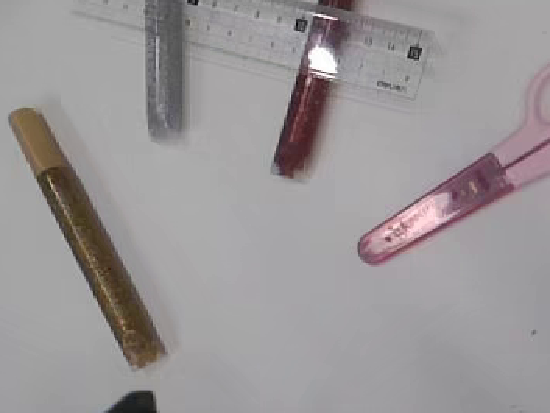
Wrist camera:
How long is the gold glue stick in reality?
Approximately 5 inches.
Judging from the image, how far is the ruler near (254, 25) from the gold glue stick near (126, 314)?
Approximately 5 inches.
